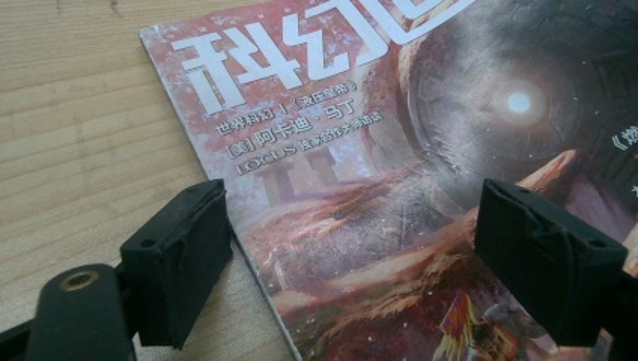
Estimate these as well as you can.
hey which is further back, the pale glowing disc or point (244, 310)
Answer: pale glowing disc
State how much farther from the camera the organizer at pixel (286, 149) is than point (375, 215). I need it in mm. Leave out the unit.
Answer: not in frame
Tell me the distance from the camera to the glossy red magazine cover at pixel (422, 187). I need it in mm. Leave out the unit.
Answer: 104
